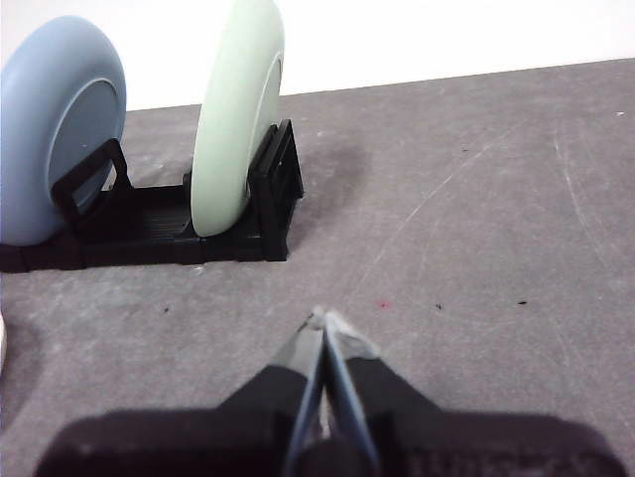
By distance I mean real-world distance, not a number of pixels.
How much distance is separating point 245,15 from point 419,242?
208 mm

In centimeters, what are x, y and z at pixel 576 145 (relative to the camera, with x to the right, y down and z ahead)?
(25.9, -9.4, 46.3)

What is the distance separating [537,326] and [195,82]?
0.676 m

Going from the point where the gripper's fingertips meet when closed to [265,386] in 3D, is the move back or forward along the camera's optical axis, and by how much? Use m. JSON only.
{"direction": "back", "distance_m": 0.047}

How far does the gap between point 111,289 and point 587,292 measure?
351mm

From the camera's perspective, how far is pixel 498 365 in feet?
0.837

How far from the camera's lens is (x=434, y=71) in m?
0.713

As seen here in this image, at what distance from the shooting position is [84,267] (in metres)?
0.394

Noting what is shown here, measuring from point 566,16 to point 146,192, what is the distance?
24.73 inches

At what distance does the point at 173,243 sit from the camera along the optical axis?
1.221 feet

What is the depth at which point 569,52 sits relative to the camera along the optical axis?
0.677 m

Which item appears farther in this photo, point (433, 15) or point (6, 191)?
point (433, 15)

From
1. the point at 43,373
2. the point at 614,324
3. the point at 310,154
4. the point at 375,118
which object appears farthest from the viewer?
the point at 375,118

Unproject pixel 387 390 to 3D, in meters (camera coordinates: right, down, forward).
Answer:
(0.012, 0.029, 0.086)

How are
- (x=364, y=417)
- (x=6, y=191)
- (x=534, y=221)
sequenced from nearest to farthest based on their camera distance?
(x=364, y=417) → (x=6, y=191) → (x=534, y=221)

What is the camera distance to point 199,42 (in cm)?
72.1

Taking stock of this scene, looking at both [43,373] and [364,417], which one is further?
[43,373]

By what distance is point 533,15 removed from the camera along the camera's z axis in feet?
2.147

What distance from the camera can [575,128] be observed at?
19.58 inches

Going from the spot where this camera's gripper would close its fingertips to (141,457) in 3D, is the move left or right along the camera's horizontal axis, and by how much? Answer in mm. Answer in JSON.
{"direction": "left", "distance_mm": 21}

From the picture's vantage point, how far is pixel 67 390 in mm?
282

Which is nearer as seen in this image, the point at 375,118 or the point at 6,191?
the point at 6,191

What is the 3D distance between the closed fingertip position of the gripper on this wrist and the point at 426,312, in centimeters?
17.8

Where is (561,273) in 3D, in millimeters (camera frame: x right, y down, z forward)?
(162, 25, 310)

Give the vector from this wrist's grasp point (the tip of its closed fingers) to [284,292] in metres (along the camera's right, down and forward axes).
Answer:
(-0.031, 0.015, 0.200)

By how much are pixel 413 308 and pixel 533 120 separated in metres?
0.349

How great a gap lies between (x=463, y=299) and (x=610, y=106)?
0.391m
